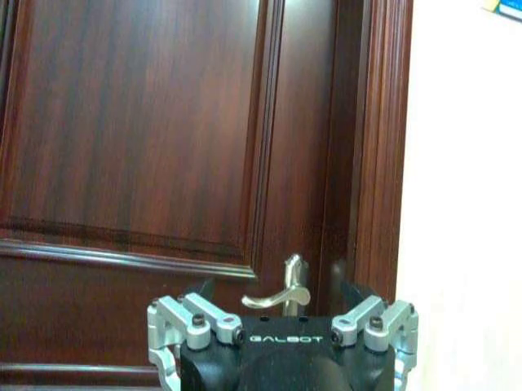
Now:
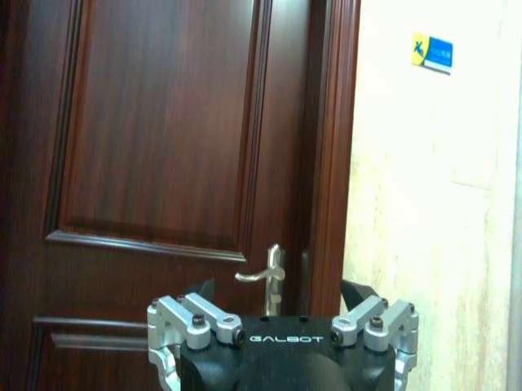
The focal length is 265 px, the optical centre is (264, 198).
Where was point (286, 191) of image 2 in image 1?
[309, 184]
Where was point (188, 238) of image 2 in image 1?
[176, 247]
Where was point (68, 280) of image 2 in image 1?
[4, 308]
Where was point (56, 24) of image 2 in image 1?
out of view
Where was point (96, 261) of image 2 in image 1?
[47, 280]
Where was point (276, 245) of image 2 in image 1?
[297, 258]
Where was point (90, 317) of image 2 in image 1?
[38, 358]
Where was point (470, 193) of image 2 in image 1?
out of view
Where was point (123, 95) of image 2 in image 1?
[87, 50]
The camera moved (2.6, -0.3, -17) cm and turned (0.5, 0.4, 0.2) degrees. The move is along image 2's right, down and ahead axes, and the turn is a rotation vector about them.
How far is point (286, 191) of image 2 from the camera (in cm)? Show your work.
Same point in image 1: (309, 184)
Lens distortion: small
With the camera's turn undone = (309, 184) rotated by (-0.5, -0.4, -0.2) degrees = (307, 186)
Parallax in x = 307 - 286 = 21 px
Pixels from centre = 307 - 264 = 43 px
Depth = (focal length × move right - pixels from centre × move ahead) / parallax = (265 × 2.6 - 43 × (-17)) / 21 = (689 - (-731)) / 21 = 1420 / 21 = 67.6 cm
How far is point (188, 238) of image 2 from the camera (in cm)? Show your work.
Same point in image 1: (176, 247)
Lens distortion: small, but non-square pixels can throw off triangulation
Depth by eye ≈ 62.5 cm
